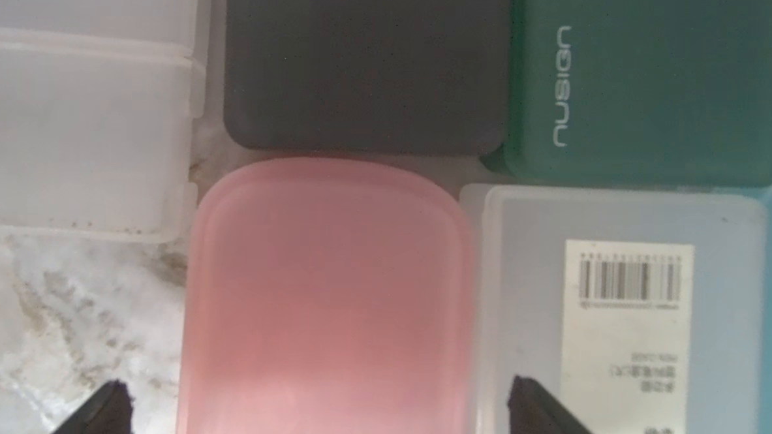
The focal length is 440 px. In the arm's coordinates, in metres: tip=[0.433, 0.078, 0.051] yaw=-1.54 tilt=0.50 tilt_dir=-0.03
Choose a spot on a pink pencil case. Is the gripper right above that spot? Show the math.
Pink pencil case: pixel (327, 309)
Where the gripper would land: (321, 371)
Offset right in the image ≈ 0.000 m
Offset up in the image ≈ 0.015 m
Image right, in the arm's axes = (cos(yaw), sin(yaw)) = (cos(-1.54), sin(-1.54)) = (0.031, -1.000)
Image up, in the arm's axes = (-sin(yaw), cos(yaw)) = (1.000, 0.031)
Move = offset right · image right + offset up · image up = 0.000 · (0.031, -1.000) + 0.015 · (1.000, 0.031) = (0.015, 0.000) m
Goal = tip + move = (0.433, 0.078) + (0.015, 0.000) = (0.448, 0.078) m
Length of the move = √(0.015² + 0.000²) = 0.015 m
Lined up (within 0.02 m)? 0.015 < 0.02, so yes
